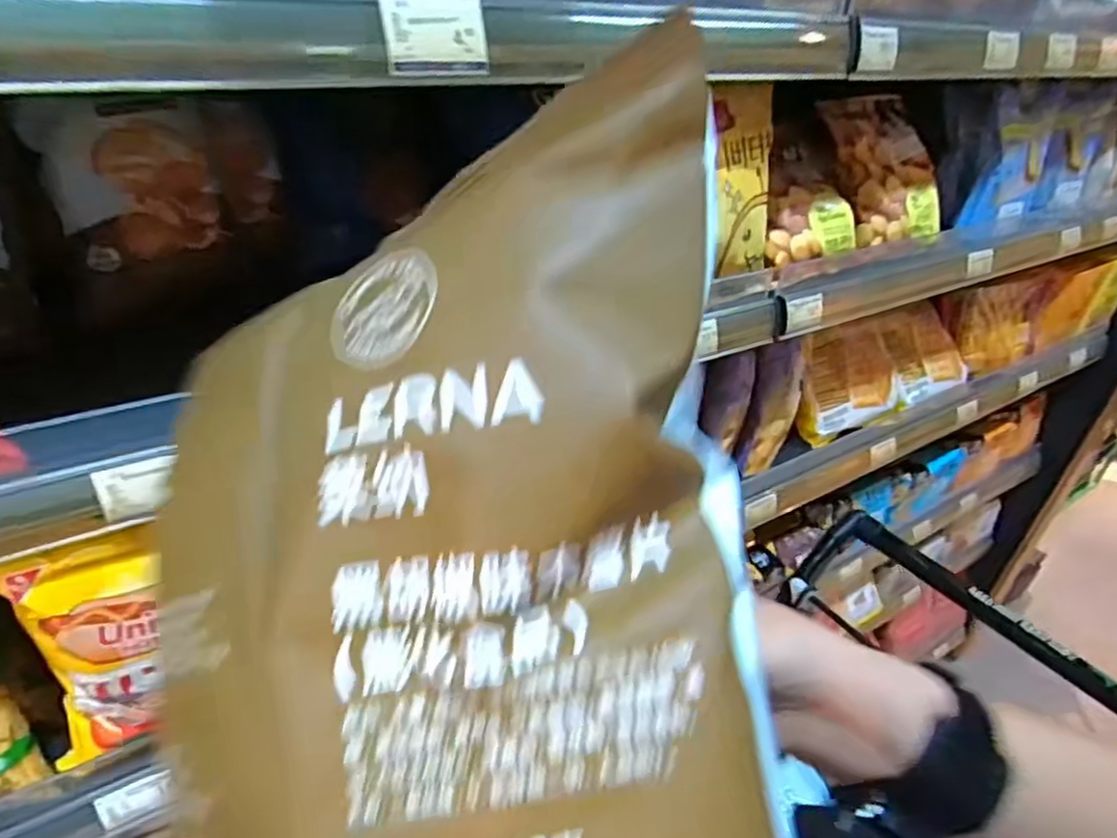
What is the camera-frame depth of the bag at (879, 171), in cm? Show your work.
Edges: (864, 95), (904, 240)
Real size across the line of sight ~ 18.8 cm
Size in pixels = sqrt((904 - 864)**2 + (240 - 95)**2) = 150 px
Focal length ~ 690 px
Distance from the camera = focal length * real size / size in pixels = 690 * 18.8 / 150 = 86.5 cm
